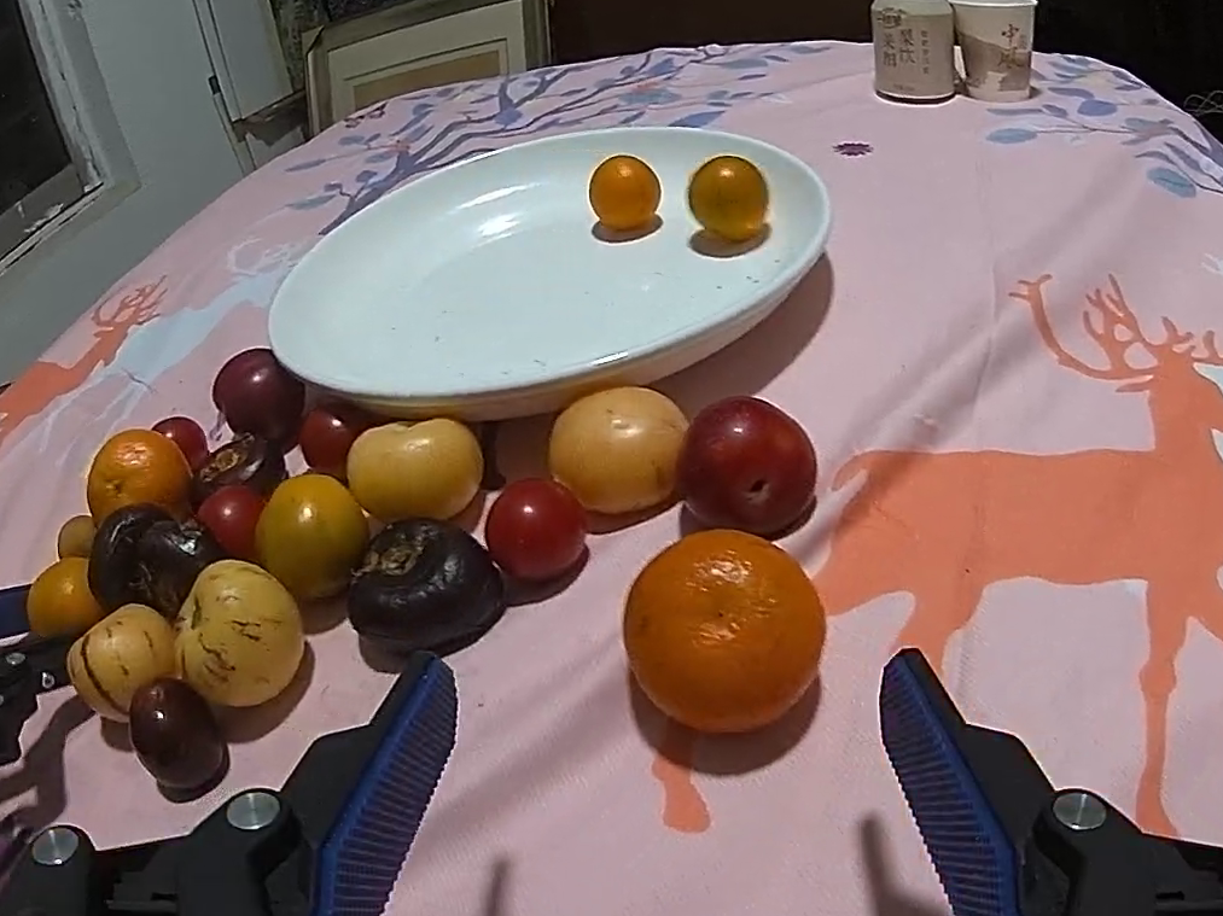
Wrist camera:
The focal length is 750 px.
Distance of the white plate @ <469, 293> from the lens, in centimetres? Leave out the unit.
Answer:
33.3
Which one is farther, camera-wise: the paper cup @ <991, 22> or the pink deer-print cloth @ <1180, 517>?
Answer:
paper cup
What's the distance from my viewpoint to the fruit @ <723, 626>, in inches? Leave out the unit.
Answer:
5.9
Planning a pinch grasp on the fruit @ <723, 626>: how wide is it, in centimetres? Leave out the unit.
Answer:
4.3
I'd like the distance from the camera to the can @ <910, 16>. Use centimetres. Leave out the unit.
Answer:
45.6
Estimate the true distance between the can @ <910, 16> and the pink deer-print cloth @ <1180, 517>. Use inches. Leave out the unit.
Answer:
17.5
